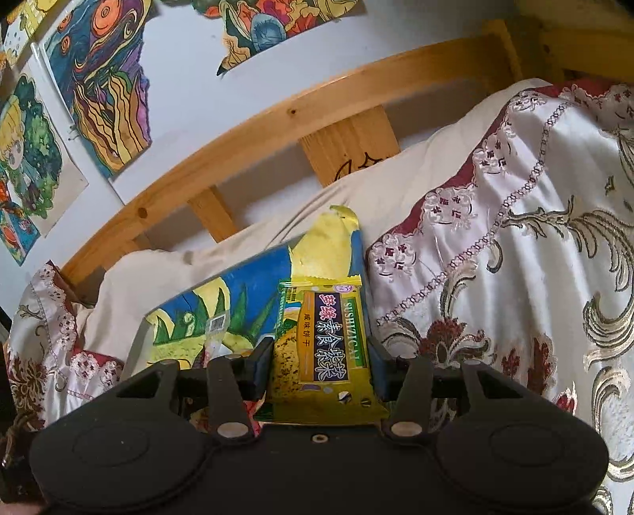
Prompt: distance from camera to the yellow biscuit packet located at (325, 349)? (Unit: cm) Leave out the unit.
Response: 13.3

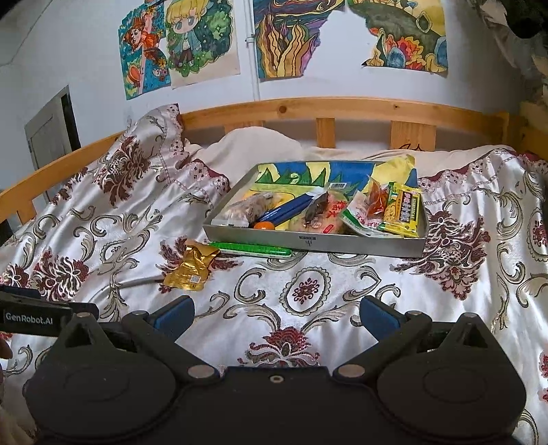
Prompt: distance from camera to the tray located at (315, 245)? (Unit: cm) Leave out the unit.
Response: 36.2

